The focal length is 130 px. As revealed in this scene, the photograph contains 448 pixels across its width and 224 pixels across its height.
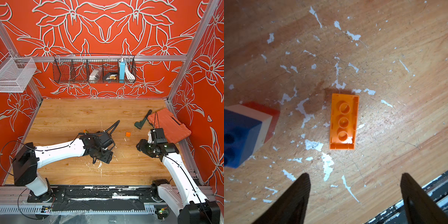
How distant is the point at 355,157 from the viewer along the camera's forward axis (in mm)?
174

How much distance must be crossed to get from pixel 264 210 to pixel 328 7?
9.68 inches

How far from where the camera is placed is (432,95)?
0.526ft

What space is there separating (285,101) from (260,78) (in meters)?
0.034

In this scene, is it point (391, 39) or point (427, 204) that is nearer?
point (427, 204)

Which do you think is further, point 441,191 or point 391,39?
point 441,191

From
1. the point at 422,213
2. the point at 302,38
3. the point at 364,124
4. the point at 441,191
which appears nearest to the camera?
the point at 422,213

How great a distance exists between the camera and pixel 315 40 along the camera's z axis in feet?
0.473

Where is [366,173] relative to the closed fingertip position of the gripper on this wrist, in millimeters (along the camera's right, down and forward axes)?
(30, 35, 84)

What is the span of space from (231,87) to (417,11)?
230 millimetres

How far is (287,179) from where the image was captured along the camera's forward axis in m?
0.176

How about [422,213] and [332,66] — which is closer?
[422,213]

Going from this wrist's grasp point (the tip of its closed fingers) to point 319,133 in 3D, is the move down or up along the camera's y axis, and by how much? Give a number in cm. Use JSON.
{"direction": "up", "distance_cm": 2.2}

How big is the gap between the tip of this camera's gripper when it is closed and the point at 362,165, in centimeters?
8.8

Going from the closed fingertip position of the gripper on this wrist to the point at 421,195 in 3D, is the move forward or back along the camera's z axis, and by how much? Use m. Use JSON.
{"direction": "back", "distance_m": 0.032}

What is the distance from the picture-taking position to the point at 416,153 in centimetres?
17.7

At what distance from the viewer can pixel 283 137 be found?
165mm

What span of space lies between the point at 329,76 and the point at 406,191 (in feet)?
0.418

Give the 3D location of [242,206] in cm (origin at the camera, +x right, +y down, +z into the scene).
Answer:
(-11.4, 11.0, 18.0)

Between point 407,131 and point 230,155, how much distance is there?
190mm

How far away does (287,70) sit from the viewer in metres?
0.150

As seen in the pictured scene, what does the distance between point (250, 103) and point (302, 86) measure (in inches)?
2.24

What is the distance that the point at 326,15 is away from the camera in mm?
139

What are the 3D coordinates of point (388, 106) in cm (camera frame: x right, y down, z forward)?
(7.2, -0.7, 16.1)

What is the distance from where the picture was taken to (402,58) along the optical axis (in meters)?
0.150

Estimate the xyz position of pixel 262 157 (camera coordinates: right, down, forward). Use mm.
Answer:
(-86, 51, 169)

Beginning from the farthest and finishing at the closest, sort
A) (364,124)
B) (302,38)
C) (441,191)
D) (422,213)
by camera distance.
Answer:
(441,191) > (364,124) > (302,38) > (422,213)
